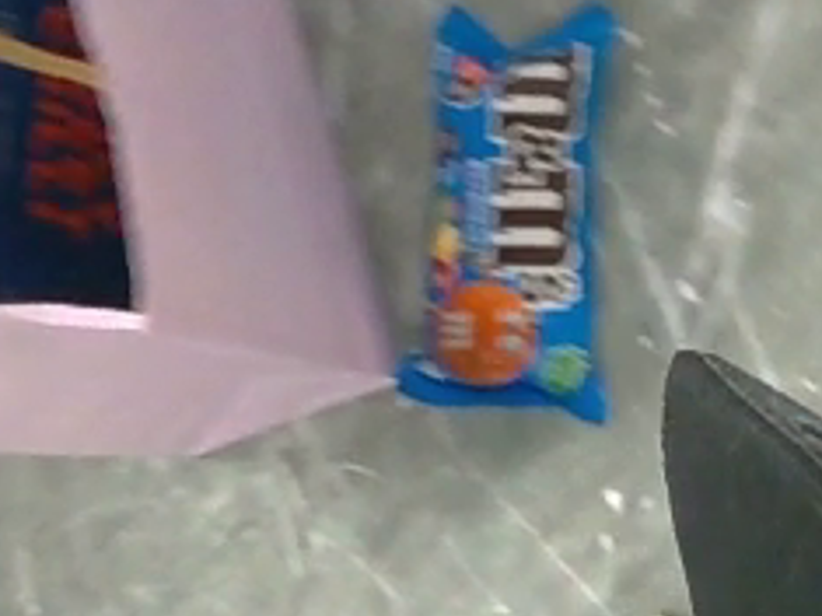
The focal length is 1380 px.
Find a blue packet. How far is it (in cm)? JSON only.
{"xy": [508, 211], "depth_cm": 41.3}
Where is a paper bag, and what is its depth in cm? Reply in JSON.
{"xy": [162, 190], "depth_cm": 28.4}
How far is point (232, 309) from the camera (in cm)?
31.2
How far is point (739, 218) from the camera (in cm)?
41.9
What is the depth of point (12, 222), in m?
0.318
